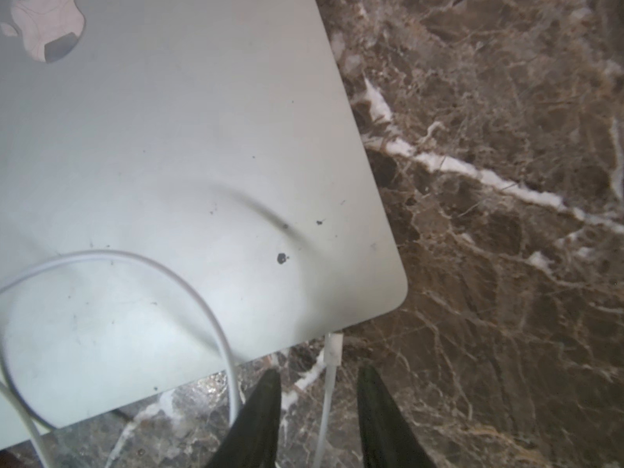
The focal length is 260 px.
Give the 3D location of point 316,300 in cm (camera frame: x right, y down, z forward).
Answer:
(0.2, 2.5, 10.8)

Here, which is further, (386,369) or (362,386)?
(386,369)

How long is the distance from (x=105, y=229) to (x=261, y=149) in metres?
0.073

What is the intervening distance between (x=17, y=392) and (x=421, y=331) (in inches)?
7.16

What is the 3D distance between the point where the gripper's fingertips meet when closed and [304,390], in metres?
0.034

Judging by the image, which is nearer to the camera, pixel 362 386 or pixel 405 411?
pixel 362 386

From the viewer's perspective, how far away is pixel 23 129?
0.113 metres

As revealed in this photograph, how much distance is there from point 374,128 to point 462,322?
91mm

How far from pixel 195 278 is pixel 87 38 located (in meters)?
0.103

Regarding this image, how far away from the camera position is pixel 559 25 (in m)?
0.110

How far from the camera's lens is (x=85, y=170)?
112mm

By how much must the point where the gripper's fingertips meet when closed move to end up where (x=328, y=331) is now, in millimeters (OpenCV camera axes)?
(4, -13, 13)

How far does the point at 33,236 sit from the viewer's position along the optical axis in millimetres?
115

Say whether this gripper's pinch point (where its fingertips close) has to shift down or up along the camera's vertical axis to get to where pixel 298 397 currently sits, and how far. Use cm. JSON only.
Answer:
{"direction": "down", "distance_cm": 2.2}

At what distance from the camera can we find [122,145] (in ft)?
0.363

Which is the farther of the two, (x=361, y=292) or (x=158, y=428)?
(x=158, y=428)

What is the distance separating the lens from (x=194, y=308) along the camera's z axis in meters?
0.112

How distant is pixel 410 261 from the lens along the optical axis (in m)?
0.118

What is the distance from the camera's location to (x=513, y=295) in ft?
0.378

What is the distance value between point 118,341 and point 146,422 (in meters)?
0.045

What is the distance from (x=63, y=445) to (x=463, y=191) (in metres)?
0.224

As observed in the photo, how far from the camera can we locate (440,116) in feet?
0.376

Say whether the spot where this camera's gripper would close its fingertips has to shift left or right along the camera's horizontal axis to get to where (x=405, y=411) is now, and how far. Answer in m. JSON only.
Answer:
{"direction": "right", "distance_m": 0.041}

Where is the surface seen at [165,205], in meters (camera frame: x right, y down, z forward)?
(-0.061, -0.011, 0.110)

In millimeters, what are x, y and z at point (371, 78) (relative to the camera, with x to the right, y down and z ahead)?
(27, -65, 116)
